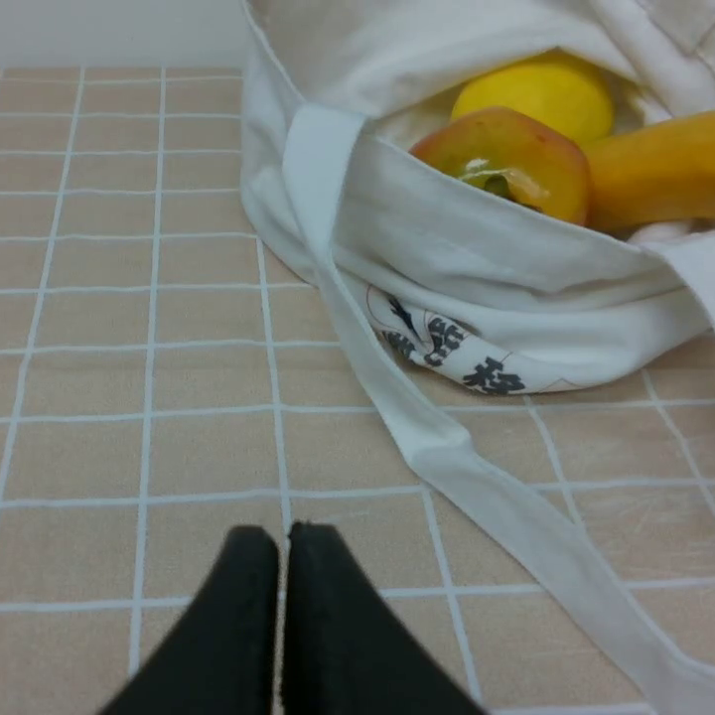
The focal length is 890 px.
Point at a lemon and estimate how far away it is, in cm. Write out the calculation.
Location: (550, 85)
Opposite edges: (472, 79), (613, 104)
Span in pixels = sqrt((613 - 472)^2 + (104 - 79)^2) = 143 px
Real span ≈ 6.4 cm
Distance = focal length * real span / span in pixels = 890 * 6.4 / 143 = 39.8 cm
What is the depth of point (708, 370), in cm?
35.3
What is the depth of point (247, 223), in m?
0.426
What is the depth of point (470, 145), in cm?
33.7
